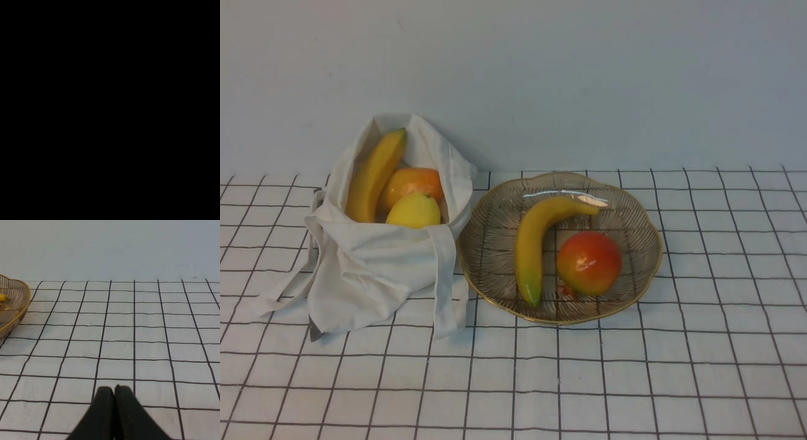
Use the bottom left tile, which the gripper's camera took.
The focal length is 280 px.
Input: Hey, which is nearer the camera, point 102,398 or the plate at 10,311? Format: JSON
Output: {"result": "point 102,398"}
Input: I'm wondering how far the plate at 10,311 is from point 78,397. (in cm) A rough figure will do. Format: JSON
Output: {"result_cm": 24}
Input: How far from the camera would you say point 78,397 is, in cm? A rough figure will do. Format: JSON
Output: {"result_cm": 32}
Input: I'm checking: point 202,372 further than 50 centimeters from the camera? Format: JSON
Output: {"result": false}
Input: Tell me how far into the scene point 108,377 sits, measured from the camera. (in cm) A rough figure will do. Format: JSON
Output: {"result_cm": 35}
